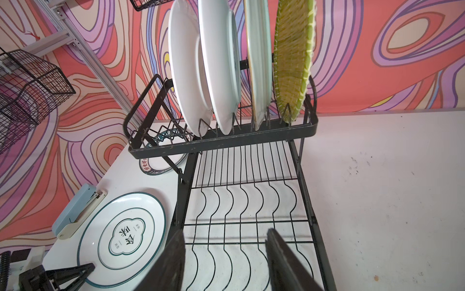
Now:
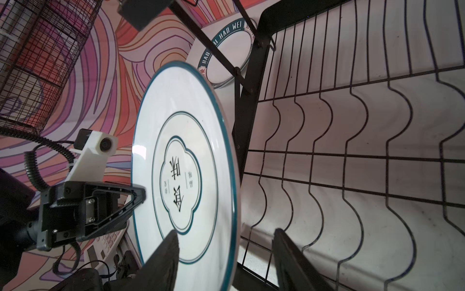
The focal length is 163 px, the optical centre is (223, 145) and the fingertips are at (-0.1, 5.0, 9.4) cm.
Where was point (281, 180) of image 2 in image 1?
[207, 244]
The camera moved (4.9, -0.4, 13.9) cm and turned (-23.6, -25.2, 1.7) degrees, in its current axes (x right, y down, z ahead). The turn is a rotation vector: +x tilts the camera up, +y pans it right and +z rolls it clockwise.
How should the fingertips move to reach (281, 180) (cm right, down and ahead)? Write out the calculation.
Same point in image 1: (207, 244)
Lens distortion: small, but non-square pixels can throw off triangulation
Depth by eye ≈ 23.1 cm
Right of the camera ≈ 8.3 cm
Down from the camera ≈ 4.7 cm
From the fingertips = (right, down, depth) − fingertips = (8.3, 4.7, 23.1) − (-0.1, 5.0, 9.4) = (8.4, -0.3, 13.7) cm
Between the fingers? no
